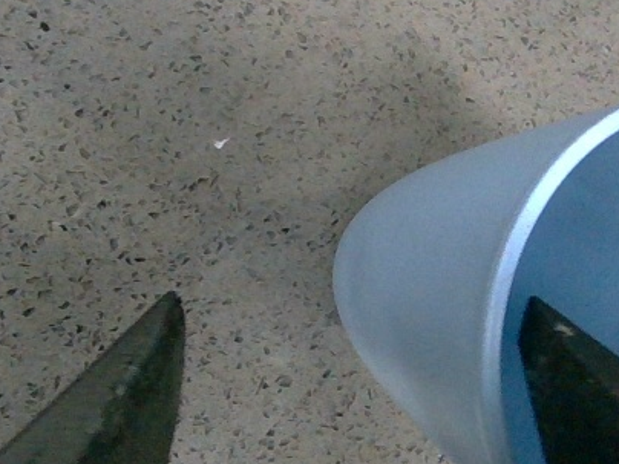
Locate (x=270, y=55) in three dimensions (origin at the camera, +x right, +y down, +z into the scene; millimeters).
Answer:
(-12, -53, 180)

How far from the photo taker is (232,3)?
176 mm

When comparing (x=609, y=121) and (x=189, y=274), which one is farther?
(x=189, y=274)

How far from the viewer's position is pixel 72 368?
0.156 metres

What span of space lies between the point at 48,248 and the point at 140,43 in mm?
61

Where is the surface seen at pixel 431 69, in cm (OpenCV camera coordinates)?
(4.0, -5.4, 20.1)

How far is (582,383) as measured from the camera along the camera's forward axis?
8.3cm

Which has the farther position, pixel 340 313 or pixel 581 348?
pixel 340 313

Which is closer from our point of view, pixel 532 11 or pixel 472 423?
pixel 472 423

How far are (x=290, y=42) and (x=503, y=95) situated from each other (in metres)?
0.079

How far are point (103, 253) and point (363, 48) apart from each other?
0.101 m

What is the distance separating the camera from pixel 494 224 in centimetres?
8.8

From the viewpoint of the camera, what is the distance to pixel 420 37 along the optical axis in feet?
0.656

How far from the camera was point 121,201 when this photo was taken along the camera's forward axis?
16.2 cm

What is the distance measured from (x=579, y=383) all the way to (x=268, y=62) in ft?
0.422

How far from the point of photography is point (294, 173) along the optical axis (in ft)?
0.594

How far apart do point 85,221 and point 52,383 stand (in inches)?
1.65

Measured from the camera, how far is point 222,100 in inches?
6.84

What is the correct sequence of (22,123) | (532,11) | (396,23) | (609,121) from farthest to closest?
(532,11) → (396,23) → (22,123) → (609,121)

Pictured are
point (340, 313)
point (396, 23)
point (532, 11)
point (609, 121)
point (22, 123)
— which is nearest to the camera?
point (609, 121)

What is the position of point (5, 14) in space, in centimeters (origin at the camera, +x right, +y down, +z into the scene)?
(-7.9, -5.6, 15.3)

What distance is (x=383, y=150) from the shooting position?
19.3 cm
